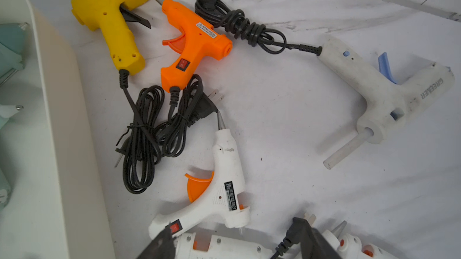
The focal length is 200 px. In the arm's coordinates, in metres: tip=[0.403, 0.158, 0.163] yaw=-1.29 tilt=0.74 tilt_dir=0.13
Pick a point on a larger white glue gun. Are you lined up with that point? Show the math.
Larger white glue gun: pixel (213, 194)
Where the gripper would land, going straight down: (226, 207)
Offset right in the picture ≈ -0.015 m
Offset up in the picture ≈ 0.014 m
Picture right, in the arm's axes = (cos(yaw), sin(yaw)) = (cos(-1.29), sin(-1.29)) = (0.277, -0.961)
Picture up, in the arm's axes = (-sin(yaw), cos(yaw)) = (0.961, 0.277)
Move = offset right × picture right + offset up × picture up = -0.015 × (0.277, -0.961) + 0.014 × (0.961, 0.277) = (0.009, 0.018) m
Target = tip + move = (0.403, 0.158) + (0.009, 0.018) = (0.412, 0.176) m
Distance to move = √(0.009² + 0.018²) = 0.02012 m
Lined up (within 0.02 m)? 0.02012 ≥ 0.02, so no
